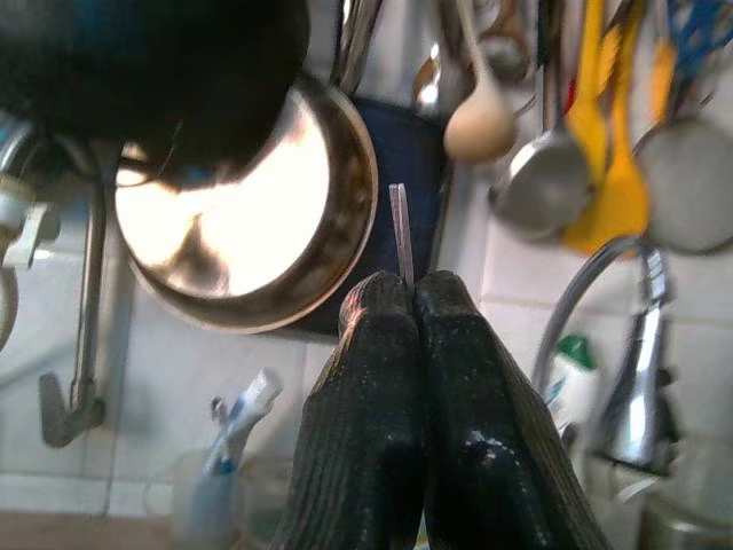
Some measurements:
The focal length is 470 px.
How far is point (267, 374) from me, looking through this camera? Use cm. 42.8 centimetres
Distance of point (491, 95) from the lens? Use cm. 45.8 centimetres
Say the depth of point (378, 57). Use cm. 51.6 centimetres
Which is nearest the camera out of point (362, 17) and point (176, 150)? Point (176, 150)
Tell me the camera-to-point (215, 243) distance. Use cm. 42.3 centimetres
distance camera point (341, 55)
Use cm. 48.2 centimetres
